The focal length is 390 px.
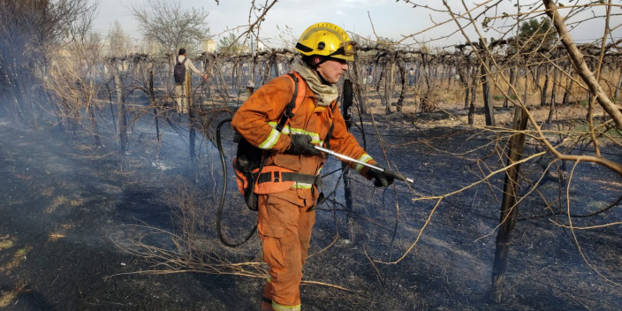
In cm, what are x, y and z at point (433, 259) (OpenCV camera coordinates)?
(137, 116, 438)

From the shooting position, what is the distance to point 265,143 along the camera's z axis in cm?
248

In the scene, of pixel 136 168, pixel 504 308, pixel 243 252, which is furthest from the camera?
pixel 136 168

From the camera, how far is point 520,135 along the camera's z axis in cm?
298

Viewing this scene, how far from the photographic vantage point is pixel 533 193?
691 cm

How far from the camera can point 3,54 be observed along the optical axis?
36.2 feet

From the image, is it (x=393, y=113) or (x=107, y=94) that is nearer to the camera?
(x=107, y=94)

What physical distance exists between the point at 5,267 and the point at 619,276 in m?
6.38

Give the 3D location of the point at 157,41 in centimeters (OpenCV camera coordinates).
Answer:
(-1397, -1035, 3502)

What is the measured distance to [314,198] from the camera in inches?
112

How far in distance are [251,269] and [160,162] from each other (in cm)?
497

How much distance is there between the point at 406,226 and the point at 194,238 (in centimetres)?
277

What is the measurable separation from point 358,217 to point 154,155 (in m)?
5.25

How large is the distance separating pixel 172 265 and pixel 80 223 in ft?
5.86

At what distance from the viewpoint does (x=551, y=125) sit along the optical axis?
13.3m

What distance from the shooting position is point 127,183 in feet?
22.2

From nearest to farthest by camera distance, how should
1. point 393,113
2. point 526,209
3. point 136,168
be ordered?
point 526,209 → point 136,168 → point 393,113

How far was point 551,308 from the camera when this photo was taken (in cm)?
356

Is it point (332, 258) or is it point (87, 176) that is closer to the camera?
point (332, 258)

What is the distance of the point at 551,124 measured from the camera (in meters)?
13.5

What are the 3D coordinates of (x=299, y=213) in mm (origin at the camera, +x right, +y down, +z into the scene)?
(-85, 409, 2746)

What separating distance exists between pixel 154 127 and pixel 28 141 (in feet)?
10.1

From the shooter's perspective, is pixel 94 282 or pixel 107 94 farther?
pixel 107 94
